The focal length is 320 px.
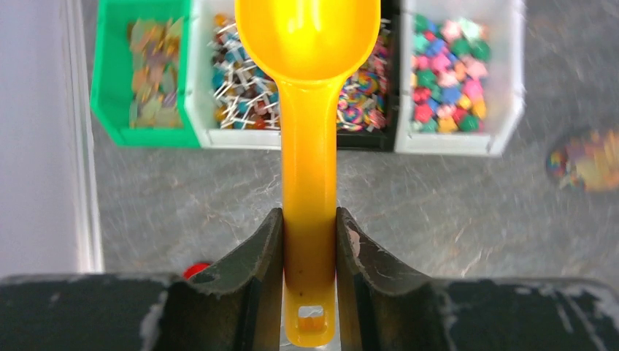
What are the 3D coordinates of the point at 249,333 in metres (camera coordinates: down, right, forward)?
(0.030, -0.012, 0.060)

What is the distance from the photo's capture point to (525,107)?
38.9cm

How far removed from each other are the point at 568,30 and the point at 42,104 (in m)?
0.727

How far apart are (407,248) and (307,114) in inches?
12.60

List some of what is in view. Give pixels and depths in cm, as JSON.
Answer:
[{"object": "orange scoop", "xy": [309, 146], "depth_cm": 12.2}, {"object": "white bin", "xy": [200, 110], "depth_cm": 37.4}]

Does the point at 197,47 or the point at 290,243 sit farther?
the point at 197,47

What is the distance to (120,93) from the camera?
1.332 feet

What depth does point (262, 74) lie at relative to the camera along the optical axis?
1.306 feet

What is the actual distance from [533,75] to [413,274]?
0.427m

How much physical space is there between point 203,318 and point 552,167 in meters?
0.455

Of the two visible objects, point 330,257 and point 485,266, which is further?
point 485,266

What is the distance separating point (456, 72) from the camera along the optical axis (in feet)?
1.249

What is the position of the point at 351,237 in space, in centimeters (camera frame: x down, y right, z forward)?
(2.0, 1.2, 10.6)

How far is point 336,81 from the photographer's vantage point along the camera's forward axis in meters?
0.118

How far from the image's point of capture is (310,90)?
0.119 m

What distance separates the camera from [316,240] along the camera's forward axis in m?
0.126

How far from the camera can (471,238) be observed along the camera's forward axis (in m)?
0.386

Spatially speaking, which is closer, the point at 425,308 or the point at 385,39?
the point at 425,308
